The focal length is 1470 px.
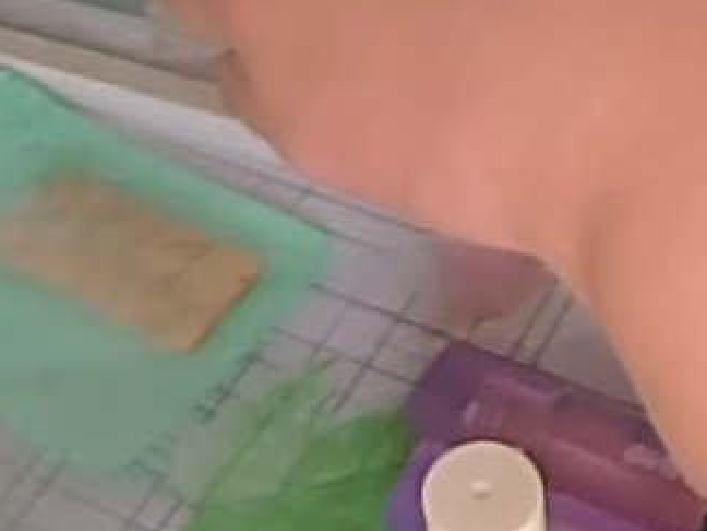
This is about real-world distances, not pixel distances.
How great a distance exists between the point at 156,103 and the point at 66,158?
29mm

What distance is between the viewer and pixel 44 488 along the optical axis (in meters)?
0.342

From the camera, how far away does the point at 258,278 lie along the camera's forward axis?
372 mm

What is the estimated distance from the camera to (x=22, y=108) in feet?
1.382

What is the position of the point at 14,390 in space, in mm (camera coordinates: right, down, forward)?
(-81, 29, 360)

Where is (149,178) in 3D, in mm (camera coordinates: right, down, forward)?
(-55, -24, 401)

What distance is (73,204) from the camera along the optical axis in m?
0.397

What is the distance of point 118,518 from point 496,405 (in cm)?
8.8

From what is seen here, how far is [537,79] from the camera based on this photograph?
0.208 metres

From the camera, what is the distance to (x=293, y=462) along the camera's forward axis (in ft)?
1.106

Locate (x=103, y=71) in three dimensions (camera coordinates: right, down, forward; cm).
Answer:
(-7.0, -5.5, 41.6)

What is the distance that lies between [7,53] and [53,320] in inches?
3.83

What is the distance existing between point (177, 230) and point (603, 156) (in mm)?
198

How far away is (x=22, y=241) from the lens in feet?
1.282

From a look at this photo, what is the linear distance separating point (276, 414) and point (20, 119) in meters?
0.130

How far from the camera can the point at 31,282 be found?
0.382 m

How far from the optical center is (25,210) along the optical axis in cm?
39.7
